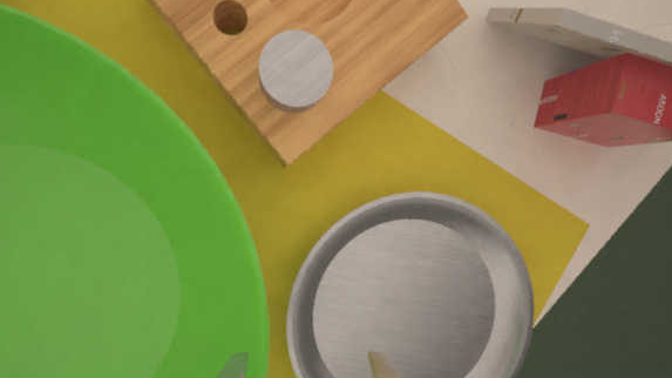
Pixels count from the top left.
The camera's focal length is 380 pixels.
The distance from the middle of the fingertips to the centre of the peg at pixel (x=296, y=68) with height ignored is 12.0cm.
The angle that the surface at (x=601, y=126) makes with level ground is 90 degrees.
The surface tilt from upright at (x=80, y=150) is 53 degrees.
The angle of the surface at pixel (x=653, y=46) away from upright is 66 degrees.
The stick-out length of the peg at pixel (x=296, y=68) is 1.7cm.
